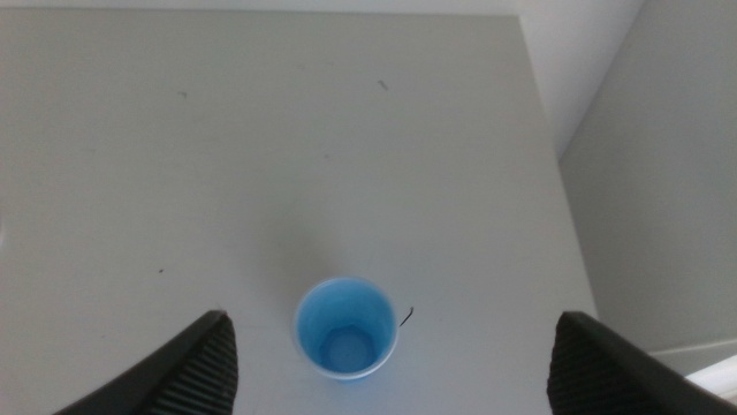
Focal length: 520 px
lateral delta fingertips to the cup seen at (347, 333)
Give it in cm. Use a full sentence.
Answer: The sideways correction needed to align the end effector with the cup seen at (347, 333) is 2.3 centimeters left.
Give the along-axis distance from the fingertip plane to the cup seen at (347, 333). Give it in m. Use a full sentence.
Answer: Moving straight along its axis, the tool tip reaches the level of the cup seen at (347, 333) after 0.259 meters.
